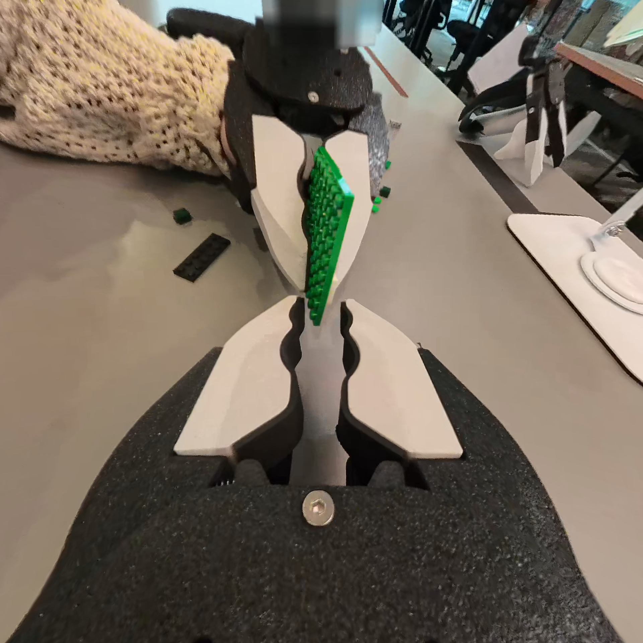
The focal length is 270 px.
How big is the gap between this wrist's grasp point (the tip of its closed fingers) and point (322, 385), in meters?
0.057

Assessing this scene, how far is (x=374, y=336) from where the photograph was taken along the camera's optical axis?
100 millimetres

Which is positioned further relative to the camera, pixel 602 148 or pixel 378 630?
pixel 602 148

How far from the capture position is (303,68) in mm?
146

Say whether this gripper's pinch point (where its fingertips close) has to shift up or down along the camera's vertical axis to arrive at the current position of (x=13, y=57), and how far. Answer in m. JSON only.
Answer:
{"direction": "up", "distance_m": 0.191}

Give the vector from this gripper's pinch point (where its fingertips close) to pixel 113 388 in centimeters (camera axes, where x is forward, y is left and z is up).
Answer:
(0.3, 11.3, -4.6)

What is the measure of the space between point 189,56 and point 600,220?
520 millimetres

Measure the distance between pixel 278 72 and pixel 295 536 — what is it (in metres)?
0.193

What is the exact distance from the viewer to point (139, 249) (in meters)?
0.198

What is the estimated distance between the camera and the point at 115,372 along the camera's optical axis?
0.493ft

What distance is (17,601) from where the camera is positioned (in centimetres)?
10.1

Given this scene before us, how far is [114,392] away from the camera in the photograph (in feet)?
0.476

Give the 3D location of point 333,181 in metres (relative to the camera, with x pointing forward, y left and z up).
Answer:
(0.107, -0.005, 0.056)

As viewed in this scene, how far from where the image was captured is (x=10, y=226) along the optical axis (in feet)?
0.614

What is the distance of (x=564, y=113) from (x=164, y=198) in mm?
564

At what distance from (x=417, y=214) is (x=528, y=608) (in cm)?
30.9

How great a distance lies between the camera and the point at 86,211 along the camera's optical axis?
20.7 centimetres

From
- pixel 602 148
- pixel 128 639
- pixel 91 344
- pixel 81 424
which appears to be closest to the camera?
pixel 128 639

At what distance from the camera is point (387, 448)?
0.064m

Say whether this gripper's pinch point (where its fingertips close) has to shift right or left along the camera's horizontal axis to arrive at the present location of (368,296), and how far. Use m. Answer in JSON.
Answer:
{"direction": "right", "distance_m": 0.037}

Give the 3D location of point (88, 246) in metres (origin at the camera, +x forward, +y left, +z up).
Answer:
(0.191, 0.165, 0.053)

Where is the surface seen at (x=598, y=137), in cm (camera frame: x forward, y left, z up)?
(304.0, -312.7, 207.0)

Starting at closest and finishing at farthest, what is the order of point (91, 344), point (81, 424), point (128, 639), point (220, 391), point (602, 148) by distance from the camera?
1. point (128, 639)
2. point (220, 391)
3. point (81, 424)
4. point (91, 344)
5. point (602, 148)

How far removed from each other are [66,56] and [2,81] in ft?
0.182

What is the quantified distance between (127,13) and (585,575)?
19.32 inches

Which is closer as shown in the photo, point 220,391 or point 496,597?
point 496,597

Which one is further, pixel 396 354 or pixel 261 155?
pixel 261 155
